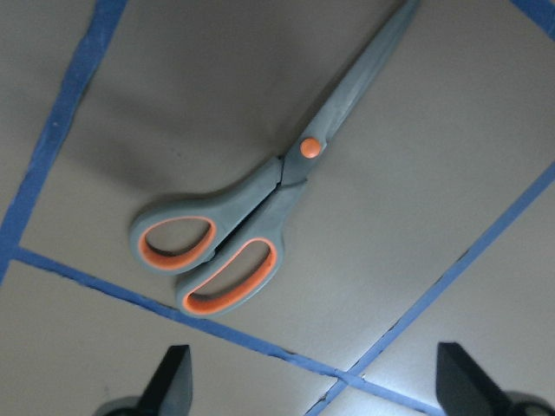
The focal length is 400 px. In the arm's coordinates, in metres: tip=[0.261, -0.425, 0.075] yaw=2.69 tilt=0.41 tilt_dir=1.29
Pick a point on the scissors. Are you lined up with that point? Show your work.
Scissors: pixel (245, 216)
Spot straight below the gripper: (290, 240)
Gap right in the image ≈ -0.025 m
Gap up in the image ≈ 0.022 m
Image right, in the arm's axes = (cos(yaw), sin(yaw)) = (cos(2.69), sin(2.69)) = (-0.900, 0.436)
Image up, in the arm's axes = (-sin(yaw), cos(yaw)) = (-0.436, -0.900)
Move = gap right · image right + gap up · image up = -0.025 · (-0.900, 0.436) + 0.022 · (-0.436, -0.900) = (0.013, -0.031) m
Goal = tip + move = (0.261, -0.425) + (0.013, -0.031) = (0.274, -0.456) m
Distance to move = √(0.013² + (-0.031)²) = 0.034 m
Lined up (within 0.02 m)? 0.034 ≥ 0.02, so no
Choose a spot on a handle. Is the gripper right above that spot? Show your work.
Handle: pixel (263, 227)
Spot straight below the gripper: (290, 240)
Gap right in the image ≈ -0.016 m
Gap up in the image ≈ 0.015 m
Image right, in the arm's axes = (cos(yaw), sin(yaw)) = (cos(2.69), sin(2.69)) = (-0.900, 0.436)
Image up, in the arm's axes = (-sin(yaw), cos(yaw)) = (-0.436, -0.900)
Move = gap right · image right + gap up · image up = -0.016 · (-0.900, 0.436) + 0.015 · (-0.436, -0.900) = (0.008, -0.020) m
Goal = tip + move = (0.261, -0.425) + (0.008, -0.020) = (0.269, -0.445) m
Distance to move = √(0.008² + (-0.020)²) = 0.022 m
Lined up (within 0.02 m)? 0.022 ≥ 0.02, so no
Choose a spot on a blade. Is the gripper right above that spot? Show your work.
Blade: pixel (348, 93)
Spot straight below the gripper: (290, 240)
Gap right in the image ≈ 0.027 m
Gap up in the image ≈ 0.084 m
Image right, in the arm's axes = (cos(yaw), sin(yaw)) = (cos(2.69), sin(2.69)) = (-0.900, 0.436)
Image up, in the arm's axes = (-sin(yaw), cos(yaw)) = (-0.436, -0.900)
Move = gap right · image right + gap up · image up = 0.027 · (-0.900, 0.436) + 0.084 · (-0.436, -0.900) = (-0.061, -0.064) m
Goal = tip + move = (0.261, -0.425) + (-0.061, -0.064) = (0.200, -0.489) m
Distance to move = √((-0.061)² + (-0.064)²) = 0.088 m
Lined up (within 0.02 m)? 0.088 ≥ 0.02, so no
